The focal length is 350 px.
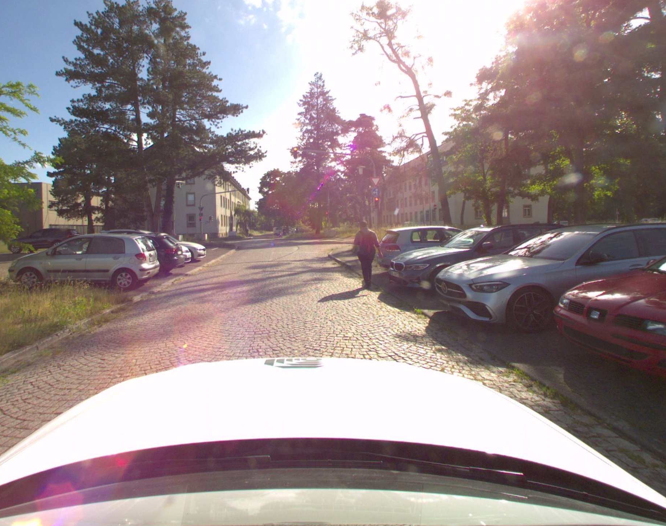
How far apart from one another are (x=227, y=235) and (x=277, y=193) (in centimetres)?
1211

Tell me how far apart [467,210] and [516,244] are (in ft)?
193

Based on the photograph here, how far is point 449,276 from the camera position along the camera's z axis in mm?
6087

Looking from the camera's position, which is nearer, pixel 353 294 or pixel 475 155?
pixel 353 294

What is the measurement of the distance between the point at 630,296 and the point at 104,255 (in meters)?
10.2

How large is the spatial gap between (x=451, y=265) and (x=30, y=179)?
9.61 metres

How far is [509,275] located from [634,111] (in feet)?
29.1

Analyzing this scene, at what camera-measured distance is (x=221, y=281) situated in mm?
10095

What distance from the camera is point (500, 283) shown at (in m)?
5.51

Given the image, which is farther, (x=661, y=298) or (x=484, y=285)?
(x=484, y=285)

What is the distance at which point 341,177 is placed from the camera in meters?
47.3

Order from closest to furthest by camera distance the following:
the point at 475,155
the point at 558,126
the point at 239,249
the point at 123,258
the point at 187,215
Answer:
1. the point at 123,258
2. the point at 558,126
3. the point at 239,249
4. the point at 475,155
5. the point at 187,215

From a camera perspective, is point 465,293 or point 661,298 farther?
point 465,293

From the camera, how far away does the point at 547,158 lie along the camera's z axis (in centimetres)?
2395

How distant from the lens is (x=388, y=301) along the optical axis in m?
7.74

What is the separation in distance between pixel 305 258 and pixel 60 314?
1238 centimetres

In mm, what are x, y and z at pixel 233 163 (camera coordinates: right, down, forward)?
(-7831, -7642, 26177)

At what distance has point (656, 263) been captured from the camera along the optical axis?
15.9 feet

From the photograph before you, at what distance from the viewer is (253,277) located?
1081 cm

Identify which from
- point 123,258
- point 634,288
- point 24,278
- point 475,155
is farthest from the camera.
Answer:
point 475,155

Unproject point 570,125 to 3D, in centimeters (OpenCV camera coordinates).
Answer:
(699, -409, 1119)

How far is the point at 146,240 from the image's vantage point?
32.6 feet

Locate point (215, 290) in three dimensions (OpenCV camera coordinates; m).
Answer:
(-3.00, 0.68, 8.69)
